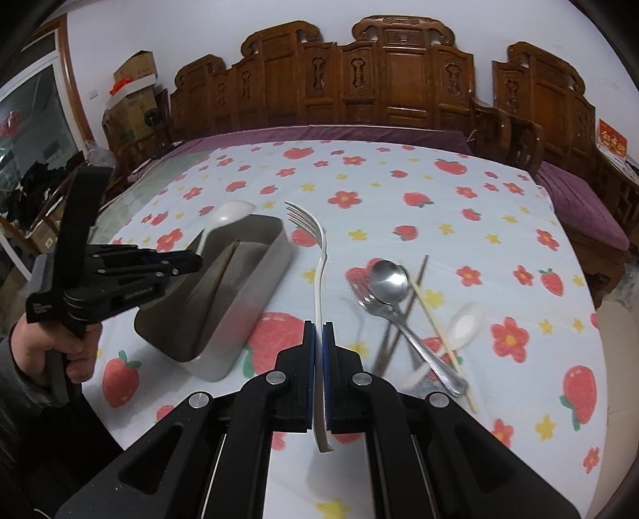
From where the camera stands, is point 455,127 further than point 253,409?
Yes

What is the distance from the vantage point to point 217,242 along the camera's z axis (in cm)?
34.4

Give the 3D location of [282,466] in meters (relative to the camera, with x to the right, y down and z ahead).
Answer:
(-0.031, 0.171, 0.161)

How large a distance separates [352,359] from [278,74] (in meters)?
1.540

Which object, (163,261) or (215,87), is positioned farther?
(215,87)

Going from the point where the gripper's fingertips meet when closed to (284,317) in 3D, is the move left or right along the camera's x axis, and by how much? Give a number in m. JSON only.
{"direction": "left", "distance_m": 0.038}

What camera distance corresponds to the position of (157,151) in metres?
1.462

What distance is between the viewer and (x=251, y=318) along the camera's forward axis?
25.4 centimetres

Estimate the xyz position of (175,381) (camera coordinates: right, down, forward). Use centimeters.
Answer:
(-16.1, 12.7, 22.4)

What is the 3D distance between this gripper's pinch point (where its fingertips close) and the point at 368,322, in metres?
0.134

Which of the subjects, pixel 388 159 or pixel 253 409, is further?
pixel 388 159

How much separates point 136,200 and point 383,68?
1.231 meters

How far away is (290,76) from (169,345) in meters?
1.436

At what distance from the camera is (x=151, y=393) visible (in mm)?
212

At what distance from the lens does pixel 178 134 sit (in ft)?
5.079

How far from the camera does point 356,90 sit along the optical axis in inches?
39.63

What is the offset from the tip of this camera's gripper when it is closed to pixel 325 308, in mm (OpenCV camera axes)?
(7, 7, 141)

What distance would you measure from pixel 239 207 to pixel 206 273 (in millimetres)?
130

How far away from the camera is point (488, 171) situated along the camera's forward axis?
0.451 meters

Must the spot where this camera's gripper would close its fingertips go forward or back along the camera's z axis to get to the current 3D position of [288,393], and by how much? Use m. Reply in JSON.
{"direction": "back", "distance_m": 0.053}

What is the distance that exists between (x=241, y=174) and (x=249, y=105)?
1077mm

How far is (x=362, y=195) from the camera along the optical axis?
413mm

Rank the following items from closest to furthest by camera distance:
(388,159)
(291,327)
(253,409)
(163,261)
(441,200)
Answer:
(253,409) < (163,261) < (291,327) < (441,200) < (388,159)

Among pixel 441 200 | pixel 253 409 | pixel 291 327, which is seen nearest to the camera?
pixel 253 409

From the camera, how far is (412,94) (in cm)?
91.1

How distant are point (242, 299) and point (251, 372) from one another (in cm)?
7.5

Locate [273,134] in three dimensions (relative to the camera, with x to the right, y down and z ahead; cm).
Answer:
(-23.0, -69.9, 112.6)
